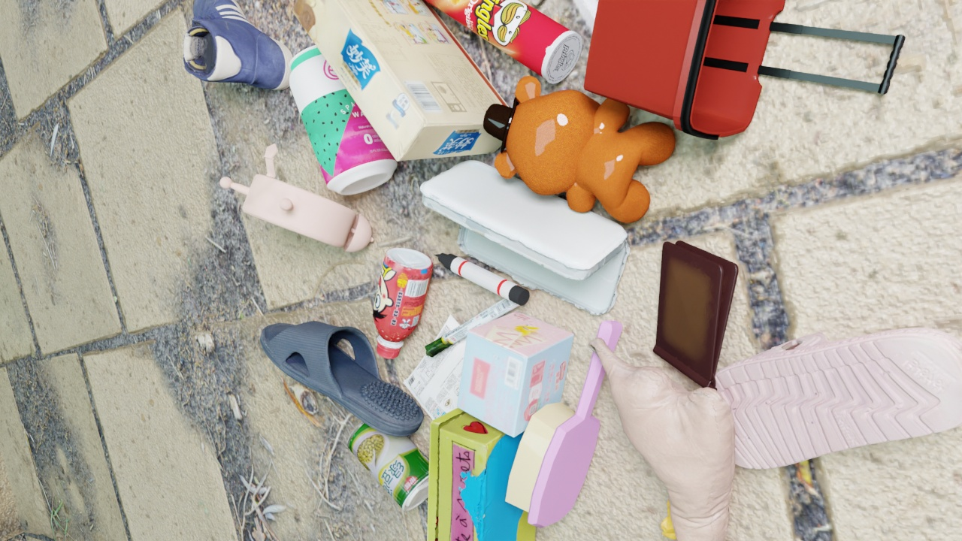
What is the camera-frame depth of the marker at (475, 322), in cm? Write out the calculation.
Edge pixels: (425, 353), (513, 302)
Actual span across the view: about 11.6 cm
Span in the image = sqrt((513 - 425)^2 + (353 - 302)^2) = 102 px
Focal length: about 690 px
Distance = focal length * actual span / span in the image = 690 * 11.6 / 102 = 78.5 cm
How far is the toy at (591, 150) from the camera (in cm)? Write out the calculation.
Edge pixels: (483, 119), (649, 194)
Actual span across the view: about 17.0 cm
Span in the image = sqrt((649 - 483)^2 + (194 - 119)^2) = 182 px
Distance = focal length * actual span / span in the image = 690 * 17.0 / 182 = 64.5 cm
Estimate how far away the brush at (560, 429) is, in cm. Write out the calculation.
Edge pixels: (603, 321), (535, 526)
Actual span across the view: about 22.5 cm
Span in the image = sqrt((603 - 535)^2 + (526 - 321)^2) = 216 px
Distance = focal length * actual span / span in the image = 690 * 22.5 / 216 = 71.9 cm
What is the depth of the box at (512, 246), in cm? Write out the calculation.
Edge pixels: (419, 186), (620, 275)
Actual span across the view: about 22.1 cm
Span in the image = sqrt((620 - 419)^2 + (275 - 186)^2) = 220 px
Distance = focal length * actual span / span in the image = 690 * 22.1 / 220 = 69.3 cm
